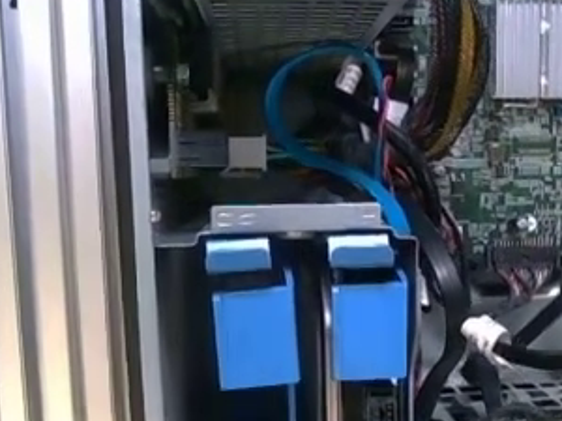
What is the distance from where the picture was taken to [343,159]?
261 mm

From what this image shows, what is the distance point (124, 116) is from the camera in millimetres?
177

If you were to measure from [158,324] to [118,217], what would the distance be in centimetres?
2.7

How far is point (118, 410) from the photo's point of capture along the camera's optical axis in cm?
35.1

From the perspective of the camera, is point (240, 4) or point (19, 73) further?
point (19, 73)

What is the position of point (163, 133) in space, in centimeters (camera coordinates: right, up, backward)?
(-3.1, 2.0, -20.3)

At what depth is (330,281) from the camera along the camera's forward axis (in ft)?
0.646

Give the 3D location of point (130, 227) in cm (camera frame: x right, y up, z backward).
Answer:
(-3.5, -0.4, -17.8)

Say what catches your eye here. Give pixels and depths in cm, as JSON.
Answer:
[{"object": "disk", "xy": [366, 330], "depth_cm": 19.4}]

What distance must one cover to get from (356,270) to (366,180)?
54 millimetres

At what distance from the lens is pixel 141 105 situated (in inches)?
6.93

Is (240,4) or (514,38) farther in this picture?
(514,38)

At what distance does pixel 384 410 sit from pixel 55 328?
199mm

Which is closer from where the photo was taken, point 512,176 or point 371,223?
point 371,223

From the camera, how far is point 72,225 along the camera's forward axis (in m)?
0.347

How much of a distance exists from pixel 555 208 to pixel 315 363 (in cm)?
17.7

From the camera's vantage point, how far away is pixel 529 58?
319 millimetres

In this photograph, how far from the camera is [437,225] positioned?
0.259 metres
